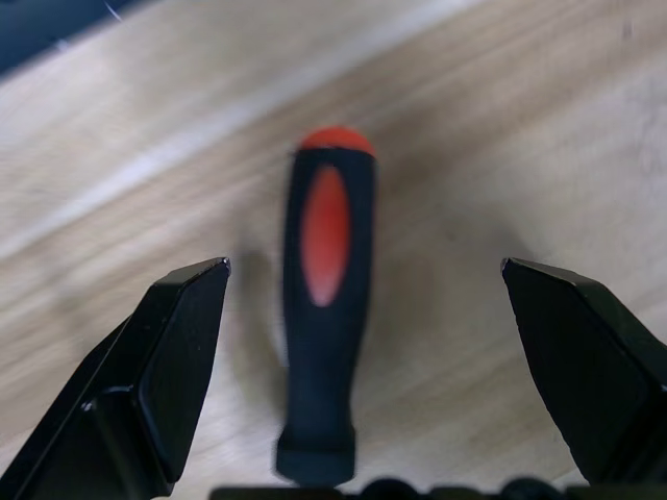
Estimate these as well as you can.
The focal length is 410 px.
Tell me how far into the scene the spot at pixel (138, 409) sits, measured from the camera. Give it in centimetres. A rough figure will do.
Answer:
Approximately 6 centimetres.
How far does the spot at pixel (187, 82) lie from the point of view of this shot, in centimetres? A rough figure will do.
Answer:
Approximately 12 centimetres.
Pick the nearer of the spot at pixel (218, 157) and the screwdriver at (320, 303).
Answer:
The screwdriver at (320, 303).
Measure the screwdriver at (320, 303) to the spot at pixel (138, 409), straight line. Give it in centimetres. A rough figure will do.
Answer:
Approximately 5 centimetres.
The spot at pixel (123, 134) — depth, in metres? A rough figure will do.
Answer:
Approximately 0.13 metres.
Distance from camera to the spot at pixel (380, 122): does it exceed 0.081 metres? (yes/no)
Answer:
Yes.
